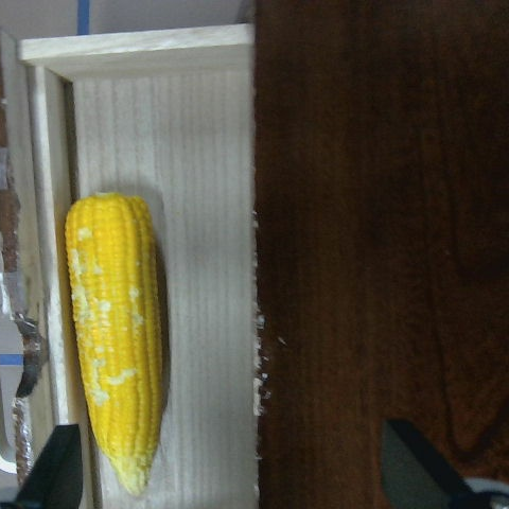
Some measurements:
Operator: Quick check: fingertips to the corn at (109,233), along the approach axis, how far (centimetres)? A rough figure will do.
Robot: 11
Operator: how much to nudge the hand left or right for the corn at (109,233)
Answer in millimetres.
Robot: 56 to the left
